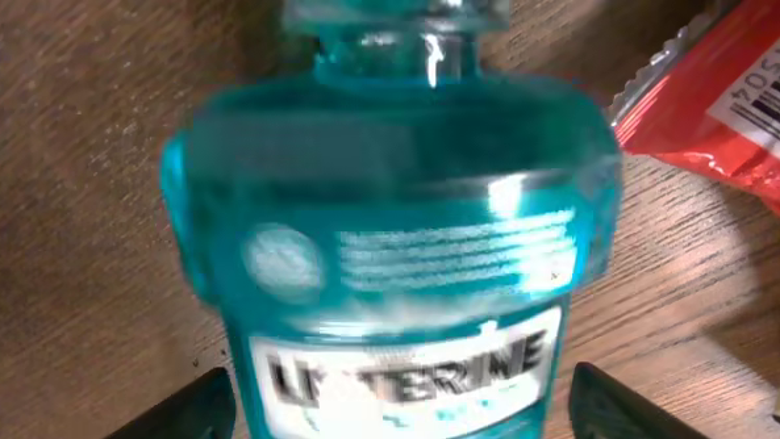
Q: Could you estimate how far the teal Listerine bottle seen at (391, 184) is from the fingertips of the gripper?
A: I'd put it at 55 millimetres.
